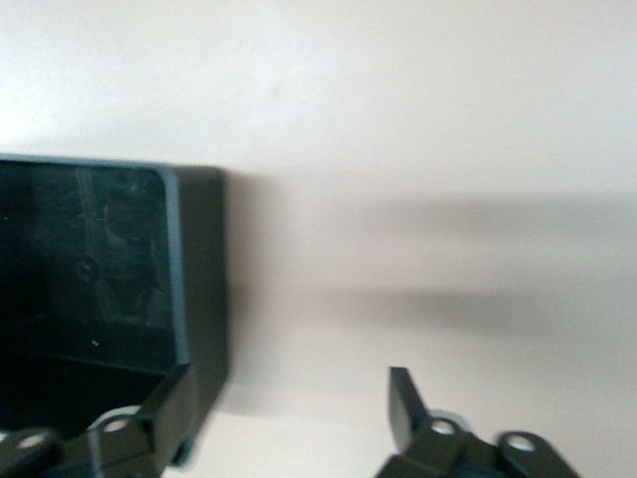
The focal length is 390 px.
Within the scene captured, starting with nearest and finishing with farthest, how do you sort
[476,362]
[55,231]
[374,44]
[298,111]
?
1. [374,44]
2. [298,111]
3. [476,362]
4. [55,231]

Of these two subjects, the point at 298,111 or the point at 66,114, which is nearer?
the point at 298,111

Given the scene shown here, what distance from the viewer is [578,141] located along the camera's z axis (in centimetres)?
28.0

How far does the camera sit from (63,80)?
1.124ft

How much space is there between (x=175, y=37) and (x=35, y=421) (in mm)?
326

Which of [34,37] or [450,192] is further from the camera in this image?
[34,37]

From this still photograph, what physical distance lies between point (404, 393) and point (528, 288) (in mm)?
231

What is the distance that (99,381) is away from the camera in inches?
13.83

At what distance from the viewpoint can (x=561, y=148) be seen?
0.929 feet

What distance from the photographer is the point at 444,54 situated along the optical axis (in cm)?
28.3

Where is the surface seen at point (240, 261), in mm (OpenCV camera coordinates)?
(-74, 19, 352)

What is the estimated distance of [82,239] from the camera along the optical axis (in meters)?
0.360

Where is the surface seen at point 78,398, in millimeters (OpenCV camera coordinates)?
(-208, 135, 326)

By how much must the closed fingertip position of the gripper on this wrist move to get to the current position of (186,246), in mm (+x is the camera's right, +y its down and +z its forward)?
(-80, -56, 95)

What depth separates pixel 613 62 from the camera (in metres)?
0.265

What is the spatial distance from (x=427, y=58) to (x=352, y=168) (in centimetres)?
9.8

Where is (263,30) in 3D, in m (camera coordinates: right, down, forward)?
(-0.046, -0.166, 0.302)

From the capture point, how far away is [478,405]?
13.51 inches

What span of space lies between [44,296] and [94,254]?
0.253 ft

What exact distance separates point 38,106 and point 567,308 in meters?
0.497

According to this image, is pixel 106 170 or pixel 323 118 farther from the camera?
pixel 106 170

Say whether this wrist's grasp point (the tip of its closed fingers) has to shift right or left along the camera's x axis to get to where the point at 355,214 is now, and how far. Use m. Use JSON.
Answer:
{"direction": "right", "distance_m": 0.040}

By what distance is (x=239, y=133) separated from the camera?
0.325 metres

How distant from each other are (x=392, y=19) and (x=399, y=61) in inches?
1.18

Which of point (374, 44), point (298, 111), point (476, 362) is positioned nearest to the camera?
point (374, 44)

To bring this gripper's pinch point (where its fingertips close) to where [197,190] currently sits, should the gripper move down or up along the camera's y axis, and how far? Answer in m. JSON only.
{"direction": "up", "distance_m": 0.096}

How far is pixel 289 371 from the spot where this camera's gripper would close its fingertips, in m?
0.217
